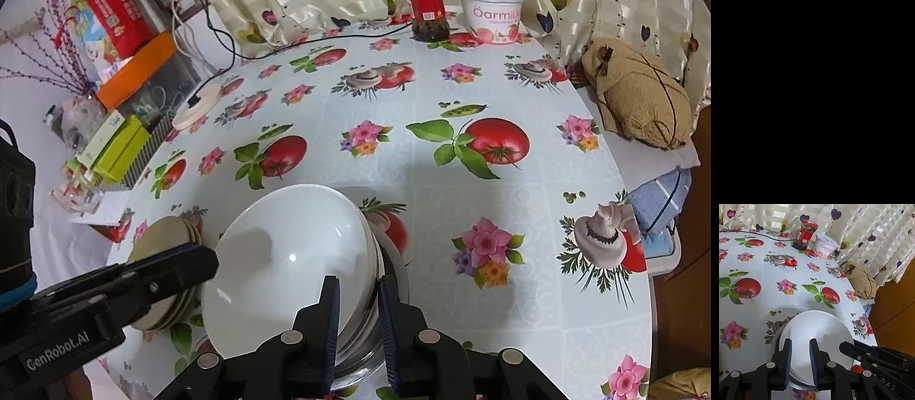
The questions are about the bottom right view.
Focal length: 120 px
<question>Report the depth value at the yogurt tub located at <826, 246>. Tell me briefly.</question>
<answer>46.4 cm, roughly.</answer>
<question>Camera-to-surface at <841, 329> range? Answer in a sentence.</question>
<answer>The surface at <841, 329> sits about 18.6 cm away.</answer>
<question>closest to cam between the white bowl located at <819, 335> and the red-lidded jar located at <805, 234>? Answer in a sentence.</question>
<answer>The white bowl is closest.</answer>
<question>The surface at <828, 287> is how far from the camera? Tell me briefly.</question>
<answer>About 39.0 cm.</answer>
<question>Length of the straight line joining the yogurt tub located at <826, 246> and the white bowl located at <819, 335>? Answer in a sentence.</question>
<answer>I get 40.6 cm.</answer>
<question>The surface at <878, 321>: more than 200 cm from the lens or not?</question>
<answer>no</answer>
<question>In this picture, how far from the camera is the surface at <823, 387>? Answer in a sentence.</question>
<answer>The camera is 6.3 cm from the surface at <823, 387>.</answer>
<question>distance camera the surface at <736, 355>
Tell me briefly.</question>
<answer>Close to 15.0 cm.</answer>
